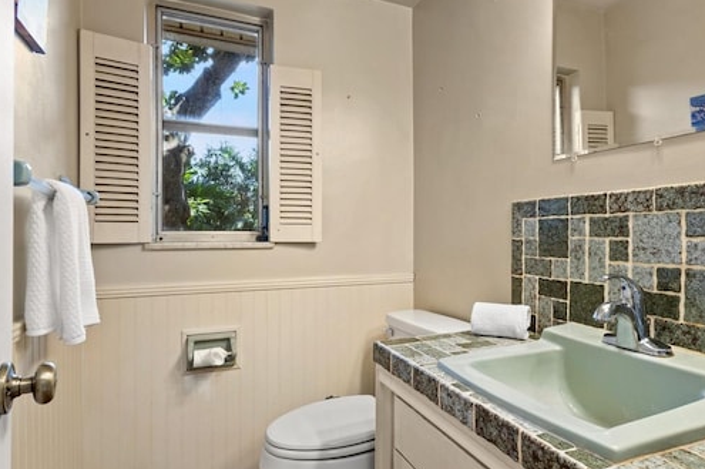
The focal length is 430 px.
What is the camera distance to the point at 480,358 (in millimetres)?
970

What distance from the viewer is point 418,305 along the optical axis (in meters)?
2.03

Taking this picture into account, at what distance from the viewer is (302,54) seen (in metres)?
1.95

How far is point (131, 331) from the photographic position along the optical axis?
1677mm

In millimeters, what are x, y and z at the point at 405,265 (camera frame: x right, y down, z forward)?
(264, 155, 2071)

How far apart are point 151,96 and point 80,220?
749 millimetres

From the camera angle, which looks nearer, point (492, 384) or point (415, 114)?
point (492, 384)

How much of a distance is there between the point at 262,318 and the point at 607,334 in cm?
131

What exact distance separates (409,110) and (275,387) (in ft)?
4.67

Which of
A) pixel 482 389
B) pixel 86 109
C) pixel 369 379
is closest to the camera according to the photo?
pixel 482 389

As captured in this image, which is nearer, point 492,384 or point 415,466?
point 492,384

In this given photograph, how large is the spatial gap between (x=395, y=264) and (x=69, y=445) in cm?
139

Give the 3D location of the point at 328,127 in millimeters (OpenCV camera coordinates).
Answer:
(-100, -478, 1972)

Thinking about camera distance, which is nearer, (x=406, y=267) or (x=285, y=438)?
(x=285, y=438)

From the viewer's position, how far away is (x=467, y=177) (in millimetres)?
1681

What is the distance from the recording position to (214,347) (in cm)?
175

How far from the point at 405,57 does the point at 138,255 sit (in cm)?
148

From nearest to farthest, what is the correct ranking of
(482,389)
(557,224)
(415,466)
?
(482,389)
(415,466)
(557,224)

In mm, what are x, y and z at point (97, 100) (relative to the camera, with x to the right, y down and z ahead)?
(-912, -480, 1667)

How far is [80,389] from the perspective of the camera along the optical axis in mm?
1605

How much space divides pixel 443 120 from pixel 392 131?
0.31 meters

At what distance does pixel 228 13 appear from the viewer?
6.33 feet

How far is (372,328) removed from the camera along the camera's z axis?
2.01m
